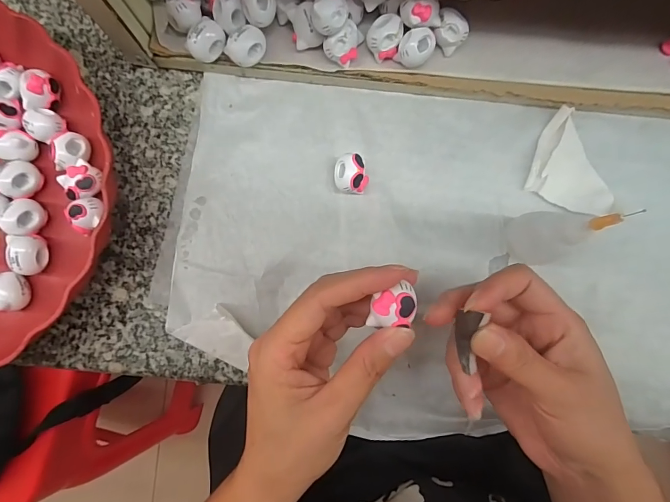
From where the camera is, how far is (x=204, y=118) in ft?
0.87

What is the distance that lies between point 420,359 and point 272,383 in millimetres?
120

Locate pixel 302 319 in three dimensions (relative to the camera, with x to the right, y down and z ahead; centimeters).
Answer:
(-1.4, 3.0, 16.6)

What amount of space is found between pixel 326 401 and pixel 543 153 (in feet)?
0.70

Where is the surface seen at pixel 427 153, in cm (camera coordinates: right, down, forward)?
(6.4, -6.8, 26.3)

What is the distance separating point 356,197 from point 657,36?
229 millimetres

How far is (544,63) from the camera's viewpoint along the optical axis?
25.6cm

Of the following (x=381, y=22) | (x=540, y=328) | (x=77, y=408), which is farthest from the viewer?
(x=77, y=408)

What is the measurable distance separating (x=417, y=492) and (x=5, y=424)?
534mm

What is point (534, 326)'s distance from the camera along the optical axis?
7.63 inches

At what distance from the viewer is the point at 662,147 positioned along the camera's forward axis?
26.3 centimetres

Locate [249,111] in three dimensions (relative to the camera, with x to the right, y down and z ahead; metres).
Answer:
(-0.060, -0.098, 0.266)

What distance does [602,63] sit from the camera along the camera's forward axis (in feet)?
0.83

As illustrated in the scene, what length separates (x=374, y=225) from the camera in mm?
259

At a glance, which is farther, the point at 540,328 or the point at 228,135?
the point at 228,135

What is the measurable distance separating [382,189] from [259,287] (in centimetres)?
10.7

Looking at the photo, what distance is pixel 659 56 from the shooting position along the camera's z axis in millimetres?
253

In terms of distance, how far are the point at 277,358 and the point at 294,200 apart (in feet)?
0.40

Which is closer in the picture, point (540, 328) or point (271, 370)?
point (271, 370)

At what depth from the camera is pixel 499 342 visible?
0.573 feet

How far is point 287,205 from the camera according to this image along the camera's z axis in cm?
25.4

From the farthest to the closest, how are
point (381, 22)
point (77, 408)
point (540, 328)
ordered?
point (77, 408), point (381, 22), point (540, 328)

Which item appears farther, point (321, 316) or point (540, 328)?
point (540, 328)
